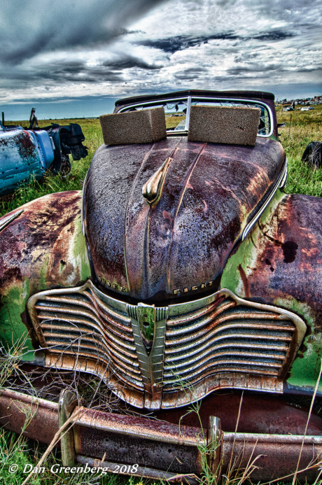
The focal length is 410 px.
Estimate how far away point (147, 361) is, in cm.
193.1
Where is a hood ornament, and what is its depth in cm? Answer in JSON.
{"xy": [156, 183], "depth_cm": 194.1}
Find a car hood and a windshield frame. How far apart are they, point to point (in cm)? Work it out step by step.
Car hood: at (177, 217), depth ≈ 189.9 cm
Windshield frame: at (201, 99), depth ≈ 319.5 cm
Offset in the image plane ≈ 102.9 cm
Depth offset = 319.5 − 189.9 = 129.6 cm
Straight-line distance = √(offset in the image plane² + depth offset²) = √(102.9² + 129.6²) = 165.5 cm
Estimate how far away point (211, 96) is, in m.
3.210
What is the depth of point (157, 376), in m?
1.973
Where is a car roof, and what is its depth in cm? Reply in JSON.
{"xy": [196, 94], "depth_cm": 320.0}
